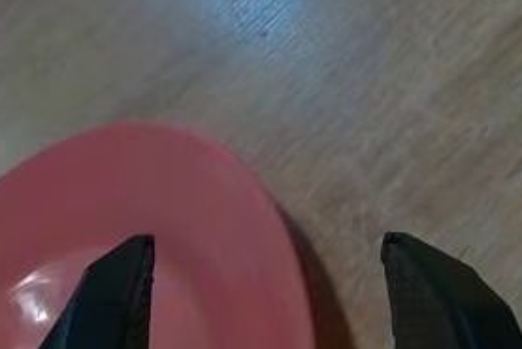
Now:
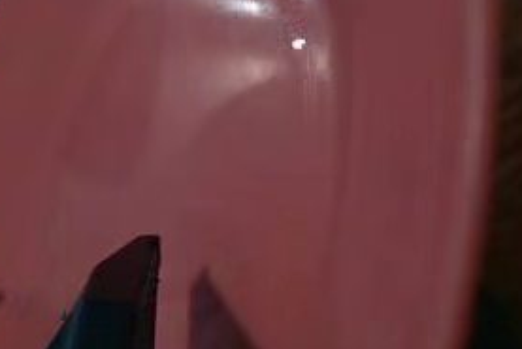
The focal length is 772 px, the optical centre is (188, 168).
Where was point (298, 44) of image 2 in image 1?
out of view
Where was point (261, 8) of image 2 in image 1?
out of view
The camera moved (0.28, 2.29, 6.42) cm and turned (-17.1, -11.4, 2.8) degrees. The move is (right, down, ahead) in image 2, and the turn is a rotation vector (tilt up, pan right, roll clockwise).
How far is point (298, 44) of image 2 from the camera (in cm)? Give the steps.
In image 1: out of view, so can't triangulate
Estimated depth: about 13.0 cm
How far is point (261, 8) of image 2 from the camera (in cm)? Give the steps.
In image 1: out of view, so can't triangulate
Estimated depth: about 14.4 cm
